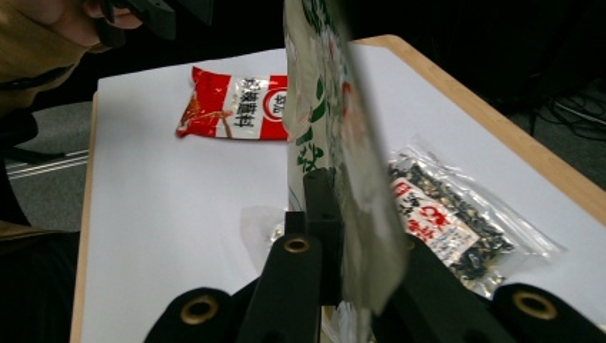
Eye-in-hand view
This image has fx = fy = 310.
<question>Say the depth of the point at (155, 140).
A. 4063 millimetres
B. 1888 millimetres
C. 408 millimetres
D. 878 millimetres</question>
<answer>C</answer>
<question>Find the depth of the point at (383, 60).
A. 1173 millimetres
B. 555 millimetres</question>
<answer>B</answer>
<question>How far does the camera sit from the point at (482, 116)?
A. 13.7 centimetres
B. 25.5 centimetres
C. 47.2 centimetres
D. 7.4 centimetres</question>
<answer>C</answer>
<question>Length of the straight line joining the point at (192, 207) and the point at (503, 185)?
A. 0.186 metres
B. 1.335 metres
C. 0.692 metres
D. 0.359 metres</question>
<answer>D</answer>
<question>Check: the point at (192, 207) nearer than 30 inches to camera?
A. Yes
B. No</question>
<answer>A</answer>
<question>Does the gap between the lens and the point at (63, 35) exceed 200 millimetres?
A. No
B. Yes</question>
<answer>B</answer>
